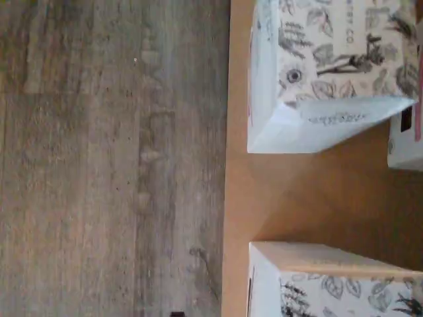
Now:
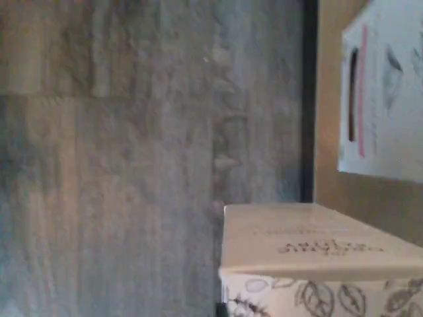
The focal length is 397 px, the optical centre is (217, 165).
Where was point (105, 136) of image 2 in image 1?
[33, 129]
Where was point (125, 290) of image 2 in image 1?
[43, 287]
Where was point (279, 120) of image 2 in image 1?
[204, 116]
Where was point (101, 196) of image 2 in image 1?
[25, 189]
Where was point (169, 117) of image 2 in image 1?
[97, 112]
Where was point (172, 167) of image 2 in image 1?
[98, 160]
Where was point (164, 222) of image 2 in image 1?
[88, 216]
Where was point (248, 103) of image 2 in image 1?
[175, 100]
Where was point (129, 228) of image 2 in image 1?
[51, 221]
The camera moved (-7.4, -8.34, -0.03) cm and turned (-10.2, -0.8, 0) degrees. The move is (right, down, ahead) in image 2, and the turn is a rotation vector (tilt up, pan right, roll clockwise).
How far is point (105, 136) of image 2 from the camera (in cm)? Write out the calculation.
In image 1: (33, 129)
Lens distortion: small
Corrected for the turn = (33, 129) rotated by (10.2, 0.8, 0) degrees = (34, 56)
Disparity in y = 56 − 136 = -80 px
Pixels from centre = 56 − 165 = -109 px
Depth = (focal length × move down − pixels from centre × move ahead) / disparity = (397 × (-8.34) − (-109) × (-0.03)) / (-80) = (-3310.98 − 3.27) / (-80) = -3314.25 / (-80) = 41.4 cm
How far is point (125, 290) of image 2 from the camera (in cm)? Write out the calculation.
In image 1: (43, 287)
Lens distortion: small
Corrected for the turn = (43, 287) rotated by (10.2, 0.8, 0) degrees = (56, 212)
Disparity in y = 212 − 290 = -78 px
Pixels from centre = 212 − 165 = 47 px
Depth = (focal length × move down − pixels from centre × move ahead) / disparity = (397 × (-8.34) − 47 × (-0.03)) / (-78) = (-3310.98 − (-1.41)) / (-78) = -3309.57 / (-78) = 42.4 cm
